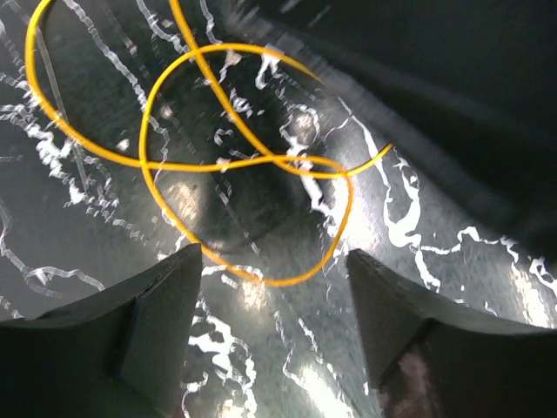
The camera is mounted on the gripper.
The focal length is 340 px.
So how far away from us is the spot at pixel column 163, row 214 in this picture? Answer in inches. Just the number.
6.9
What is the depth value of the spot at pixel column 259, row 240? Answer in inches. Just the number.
7.1
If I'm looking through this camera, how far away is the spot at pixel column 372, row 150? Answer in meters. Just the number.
0.168
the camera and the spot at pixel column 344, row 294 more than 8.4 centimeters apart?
yes
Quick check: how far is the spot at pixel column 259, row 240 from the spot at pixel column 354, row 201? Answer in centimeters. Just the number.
5.4
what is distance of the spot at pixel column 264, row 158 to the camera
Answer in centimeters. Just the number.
16.7
